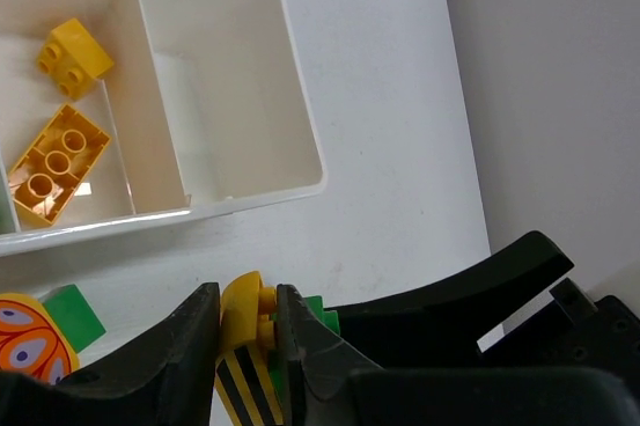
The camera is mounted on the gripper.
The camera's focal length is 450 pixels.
The white divided tray at (201, 104), relative to the gripper: left side or right side? Tell me briefly.
Left, I think.
how far ahead along the gripper direction is the white divided tray at (201, 104)
Report lengths in centimetres. Tell me briefly.
Looks like 21.5 centimeters.
